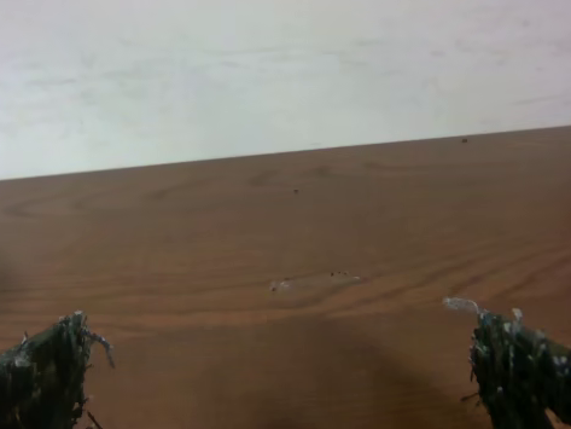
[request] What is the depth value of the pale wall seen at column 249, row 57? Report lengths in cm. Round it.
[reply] I'd say 52 centimetres.
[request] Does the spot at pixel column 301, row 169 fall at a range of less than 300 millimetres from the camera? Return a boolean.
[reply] false
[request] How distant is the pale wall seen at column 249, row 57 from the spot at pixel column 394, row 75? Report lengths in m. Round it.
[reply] About 0.20 metres.
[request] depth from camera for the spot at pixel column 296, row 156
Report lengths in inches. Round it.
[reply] Looks like 23 inches.
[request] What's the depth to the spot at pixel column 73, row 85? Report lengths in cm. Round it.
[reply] 52 centimetres, roughly.
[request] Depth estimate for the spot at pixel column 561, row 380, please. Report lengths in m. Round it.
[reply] About 0.07 metres from the camera.
